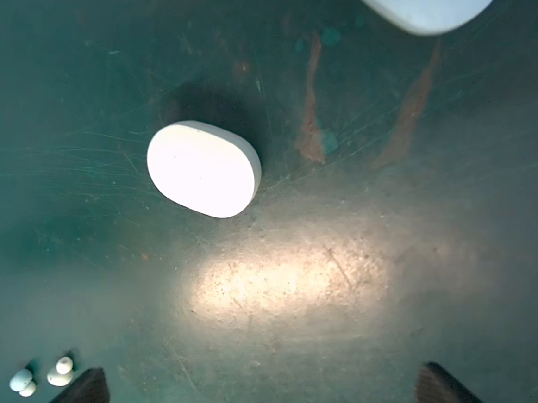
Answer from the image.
For the fingers to point right at the cream-white oval charging case located at (204, 166), the wrist-cam view says move up.
The approach depth from the fingertips to the cream-white oval charging case located at (204, 166) is about 0.086 meters.
The lateral move that lines the hand up with the cream-white oval charging case located at (204, 166) is 0.024 meters to the left.
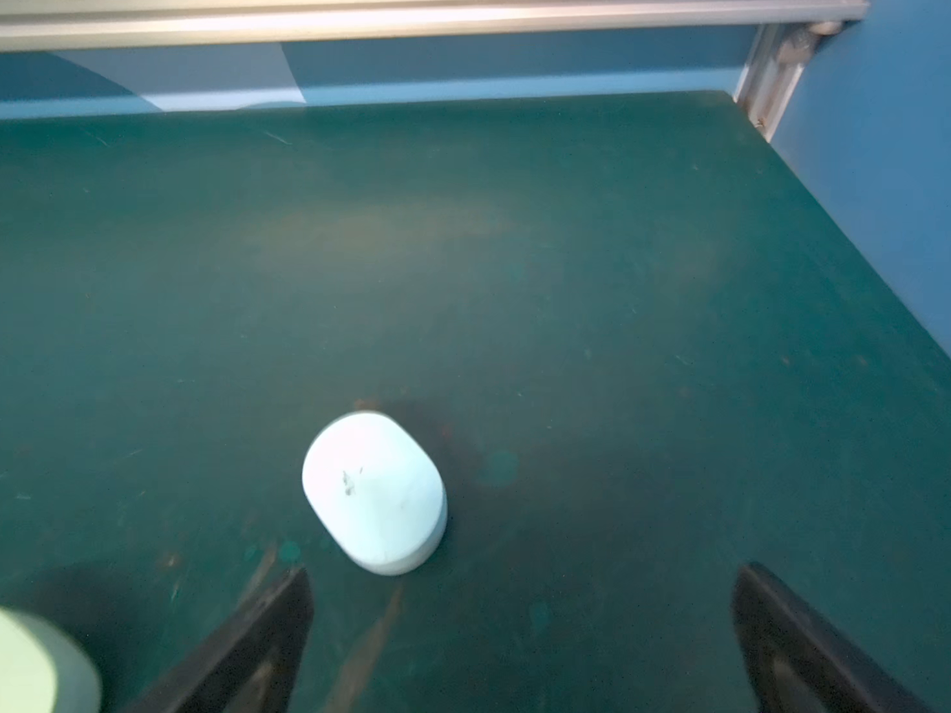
The approach depth from the fingertips to the cream-white oval charging case located at (373, 487) is about 0.058 meters.
The lateral move that lines the hand up with the cream-white oval charging case located at (373, 487) is 0.051 meters to the left.
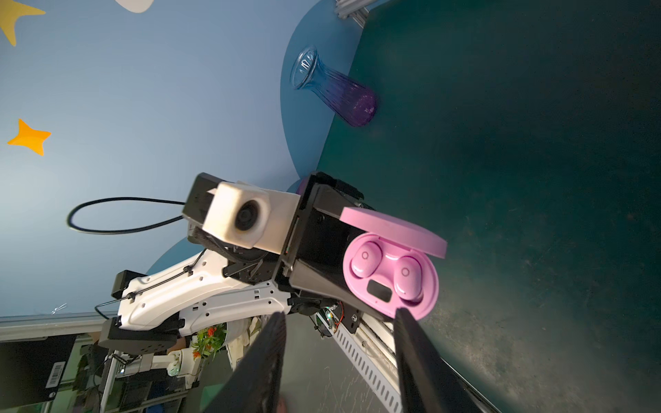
The approach depth from the fingertips to the pink oval charging case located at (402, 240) is about 0.025 meters.
The lateral move that lines the hand up with the pink earbud located at (366, 261) is 0.020 meters to the right.
